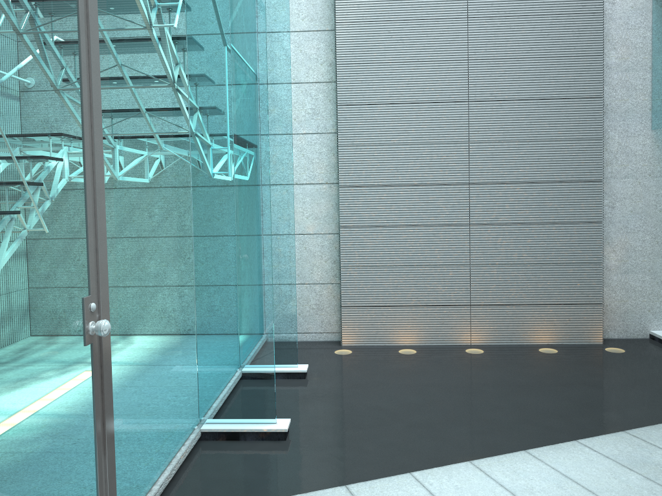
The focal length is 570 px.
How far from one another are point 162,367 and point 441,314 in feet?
8.56

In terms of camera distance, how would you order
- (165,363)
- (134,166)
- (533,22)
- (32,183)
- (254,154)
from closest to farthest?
(32,183)
(134,166)
(165,363)
(254,154)
(533,22)

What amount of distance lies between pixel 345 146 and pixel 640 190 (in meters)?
2.33

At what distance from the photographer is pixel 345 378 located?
3646 mm

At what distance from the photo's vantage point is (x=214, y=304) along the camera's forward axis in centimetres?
276

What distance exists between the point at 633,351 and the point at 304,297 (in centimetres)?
249

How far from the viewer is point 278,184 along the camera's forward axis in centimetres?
366

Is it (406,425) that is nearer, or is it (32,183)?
(32,183)

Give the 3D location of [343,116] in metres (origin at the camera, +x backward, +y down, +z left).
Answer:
(-4.37, -0.85, -0.10)

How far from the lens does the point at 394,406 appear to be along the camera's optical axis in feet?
10.3

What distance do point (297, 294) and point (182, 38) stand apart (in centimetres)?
249

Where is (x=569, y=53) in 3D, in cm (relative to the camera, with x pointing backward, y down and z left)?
(-426, -130, -178)

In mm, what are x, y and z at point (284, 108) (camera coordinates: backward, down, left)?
(-3632, -761, 297)

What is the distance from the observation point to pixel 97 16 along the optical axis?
177cm

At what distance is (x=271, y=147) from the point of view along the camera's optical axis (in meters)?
3.65

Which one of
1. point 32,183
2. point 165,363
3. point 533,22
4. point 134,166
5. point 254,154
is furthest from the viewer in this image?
point 533,22

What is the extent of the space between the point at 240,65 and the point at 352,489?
190 centimetres

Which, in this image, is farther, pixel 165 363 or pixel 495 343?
pixel 495 343

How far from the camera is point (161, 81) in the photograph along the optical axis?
92.7 inches

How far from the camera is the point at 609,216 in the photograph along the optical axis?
4.49 meters

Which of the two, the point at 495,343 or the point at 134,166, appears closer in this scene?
the point at 134,166

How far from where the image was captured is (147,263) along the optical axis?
216 centimetres

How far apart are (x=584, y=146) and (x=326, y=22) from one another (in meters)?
2.20
